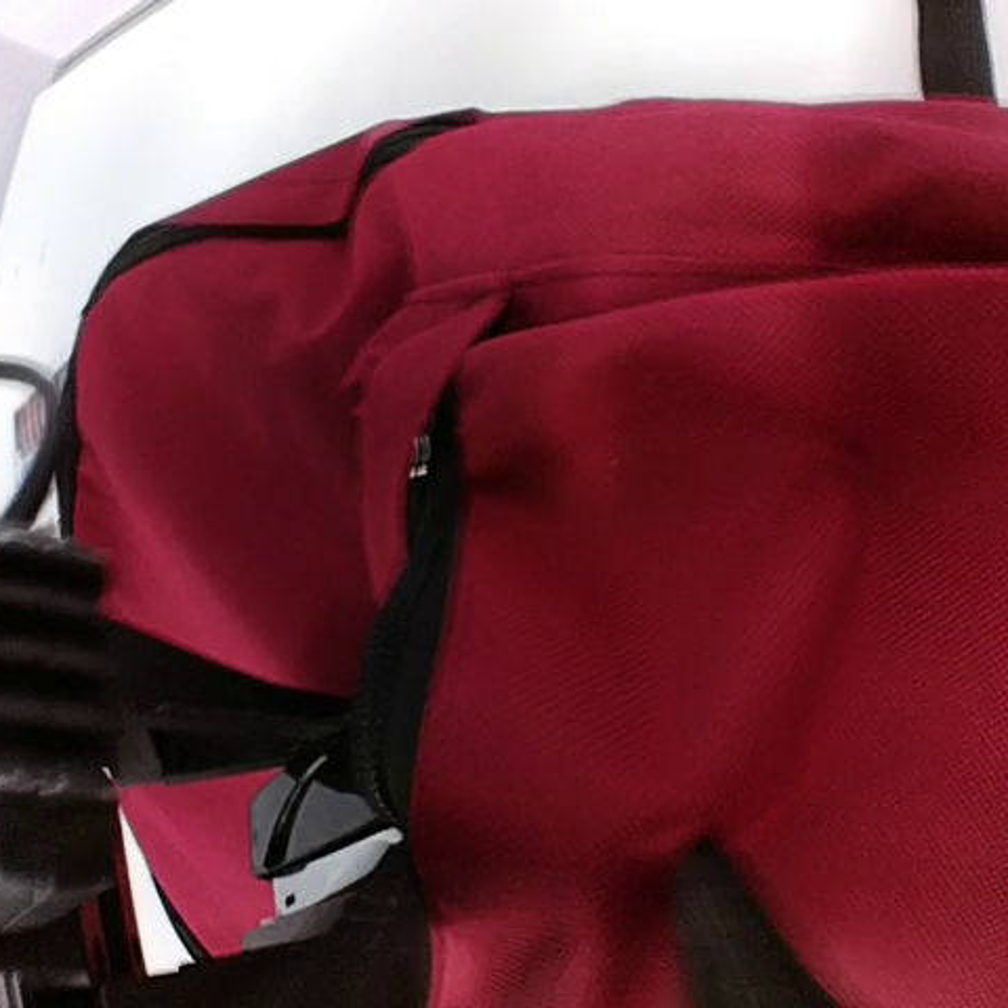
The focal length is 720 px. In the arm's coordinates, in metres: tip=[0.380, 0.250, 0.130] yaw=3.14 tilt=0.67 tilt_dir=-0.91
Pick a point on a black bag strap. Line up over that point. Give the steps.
Black bag strap: pixel (956, 47)
Where the gripper would land: (638, 810)
Error right in the image ≈ 0.082 m
Error up in the image ≈ 0.205 m
Image right, in the arm's axes = (cos(yaw), sin(yaw)) = (cos(3.14), sin(3.14)) = (-1.000, 0.002)
Image up, in the arm's axes = (-sin(yaw), cos(yaw)) = (-0.002, -1.000)
Move = error right × image right + error up × image up = 0.082 × (-1.000, 0.002) + 0.205 × (-0.002, -1.000) = (-0.082, -0.205) m
Goal = tip + move = (0.380, 0.250) + (-0.082, -0.205) = (0.298, 0.045) m
Distance to move = √((-0.082)² + (-0.205)²) = 0.221 m
Already lined up (within 0.02 m)? 0.221 ≥ 0.02, so no
